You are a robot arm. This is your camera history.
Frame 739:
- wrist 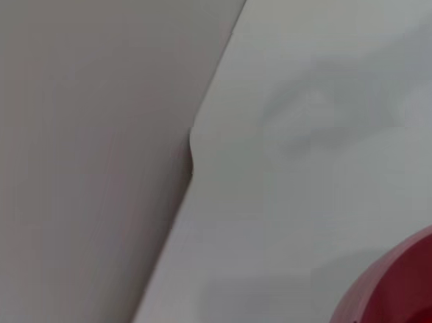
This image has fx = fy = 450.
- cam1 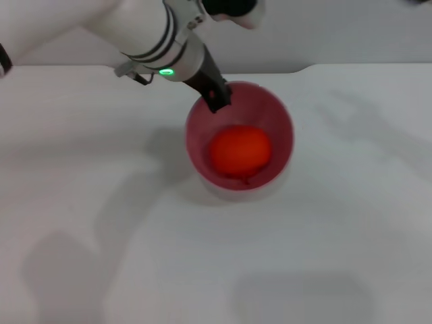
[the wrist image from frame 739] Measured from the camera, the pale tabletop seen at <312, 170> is 36.4 cm away.
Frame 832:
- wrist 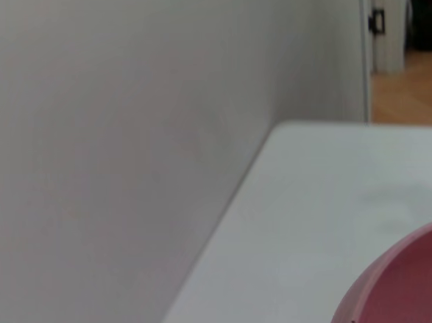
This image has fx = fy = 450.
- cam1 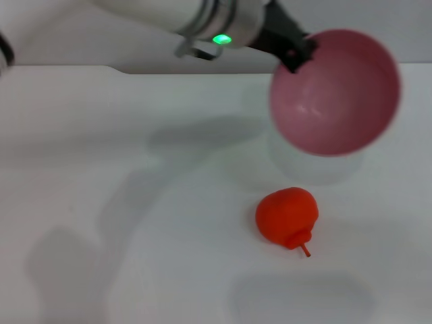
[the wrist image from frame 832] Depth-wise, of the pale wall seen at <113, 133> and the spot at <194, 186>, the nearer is the pale wall seen at <113, 133>.
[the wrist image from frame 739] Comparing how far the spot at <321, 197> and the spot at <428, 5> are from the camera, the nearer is the spot at <321, 197>.
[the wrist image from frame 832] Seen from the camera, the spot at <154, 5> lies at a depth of 41.1 cm.
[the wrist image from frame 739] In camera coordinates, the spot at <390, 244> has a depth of 31.4 cm.
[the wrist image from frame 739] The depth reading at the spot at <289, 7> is 46.5 cm.
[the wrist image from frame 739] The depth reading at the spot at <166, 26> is 38.7 cm.
